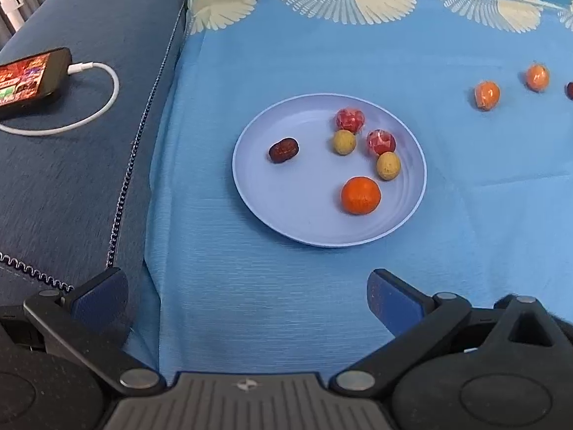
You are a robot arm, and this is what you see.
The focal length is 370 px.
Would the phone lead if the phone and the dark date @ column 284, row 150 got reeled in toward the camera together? yes
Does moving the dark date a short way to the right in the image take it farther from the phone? yes
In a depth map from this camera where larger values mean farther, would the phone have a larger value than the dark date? no
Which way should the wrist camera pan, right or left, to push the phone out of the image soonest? right
